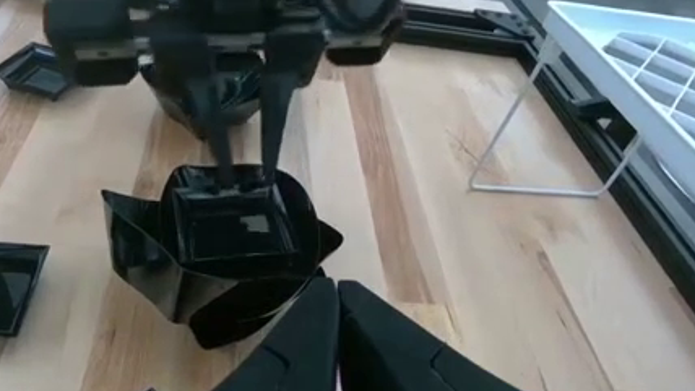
- What's the distance from my viewpoint to point 353,83, in centimeters? Use a full sentence.
- The depth of point 353,83 is 54 centimetres.
- closer one? point 224,23 / point 677,271
Use a full sentence.
- From the camera's viewpoint, the closer of point 224,23 and point 677,271 is point 224,23.
- Can you tell how far point 85,382 is from the camera, in centimeters? Use a full sentence.
- Point 85,382 is at a depth of 25 centimetres.
- Roughly how far is point 353,83 from point 296,249 in the actual scene, in centimeters? Use a full sentence.
- distance from point 353,83 to point 296,249 is roughly 31 centimetres
- So how far away from us is point 372,351 in this picture, in centimeters? Use a full sentence.
- The camera is separated from point 372,351 by 8 centimetres.
